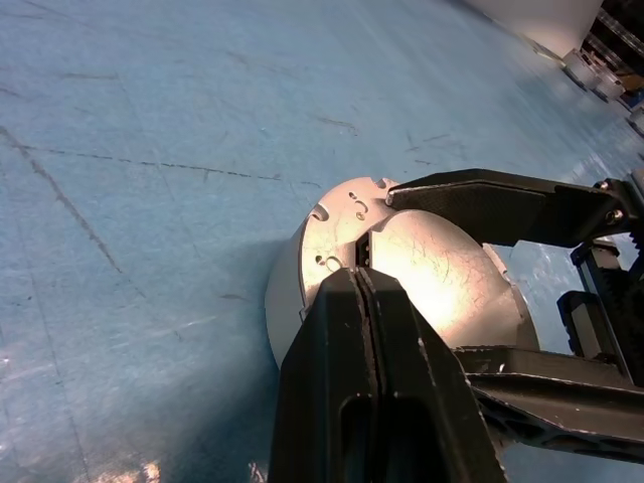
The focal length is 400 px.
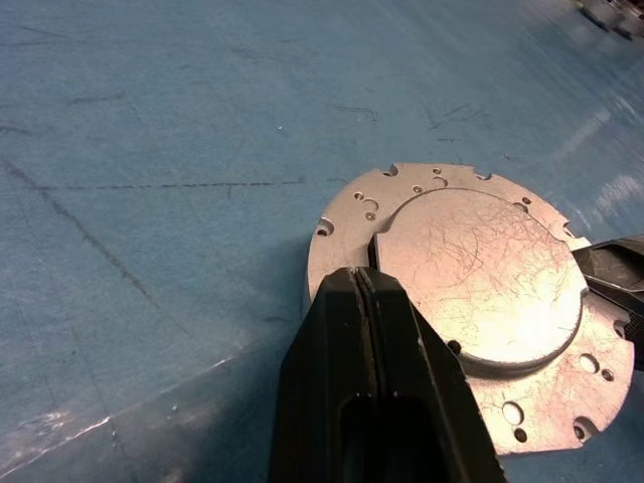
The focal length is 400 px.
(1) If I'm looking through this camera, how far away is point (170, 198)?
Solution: 13.7 cm or so.
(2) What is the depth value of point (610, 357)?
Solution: Its depth is about 10.5 cm.
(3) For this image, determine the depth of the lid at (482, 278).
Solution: Somewhere near 10.8 cm.
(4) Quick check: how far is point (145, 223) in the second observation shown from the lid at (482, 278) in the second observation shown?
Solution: It comes to 10.5 cm.
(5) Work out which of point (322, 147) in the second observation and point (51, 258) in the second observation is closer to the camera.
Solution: point (51, 258) in the second observation
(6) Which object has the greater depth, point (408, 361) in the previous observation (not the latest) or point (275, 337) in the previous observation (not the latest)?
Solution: It's point (275, 337) in the previous observation (not the latest).
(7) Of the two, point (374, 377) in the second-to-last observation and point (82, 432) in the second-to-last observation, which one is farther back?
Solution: I'd go with point (82, 432) in the second-to-last observation.
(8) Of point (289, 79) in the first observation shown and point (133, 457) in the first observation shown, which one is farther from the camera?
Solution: I'd go with point (289, 79) in the first observation shown.
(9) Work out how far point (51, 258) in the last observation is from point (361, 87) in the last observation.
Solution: About 19.1 cm.
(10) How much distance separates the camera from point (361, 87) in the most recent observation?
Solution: Around 23.7 cm.
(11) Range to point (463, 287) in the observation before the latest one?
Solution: 12.7 cm from the camera.
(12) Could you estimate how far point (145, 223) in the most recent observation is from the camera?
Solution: Maybe 12.7 cm.
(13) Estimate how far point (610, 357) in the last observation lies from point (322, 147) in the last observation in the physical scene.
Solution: Looks like 13.7 cm.
